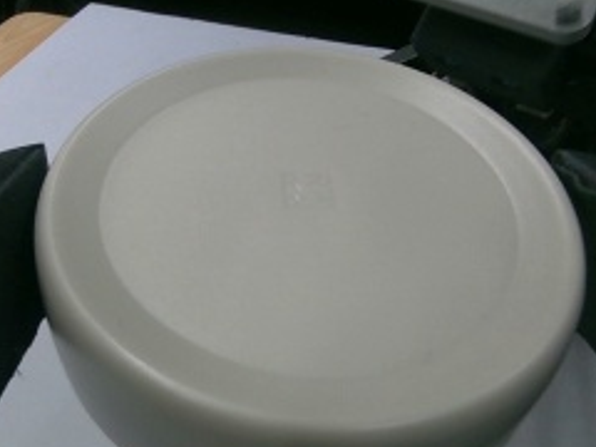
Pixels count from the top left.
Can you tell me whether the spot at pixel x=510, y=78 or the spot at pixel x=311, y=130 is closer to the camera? The spot at pixel x=311, y=130
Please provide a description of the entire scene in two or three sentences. A large, round, off-white object with a smooth flat face and a rounded edge fills most of the view, with a small faint square mark near the middle of its face. A white sheet lies beneath it, and dark gripper jaws are visible at the left and right edges. The background at the top is mostly dark, with part of a pale, translucent item at the upper right.
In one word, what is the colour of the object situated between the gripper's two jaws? White
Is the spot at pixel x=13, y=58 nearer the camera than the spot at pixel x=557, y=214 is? Nope
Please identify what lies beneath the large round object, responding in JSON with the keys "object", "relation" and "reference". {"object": "white sheet", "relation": "under", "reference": "large round object"}
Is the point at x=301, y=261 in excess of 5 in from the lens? Nope
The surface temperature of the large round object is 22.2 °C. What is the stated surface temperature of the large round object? 22.2 °C
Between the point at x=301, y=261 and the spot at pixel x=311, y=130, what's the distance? 1.1 in
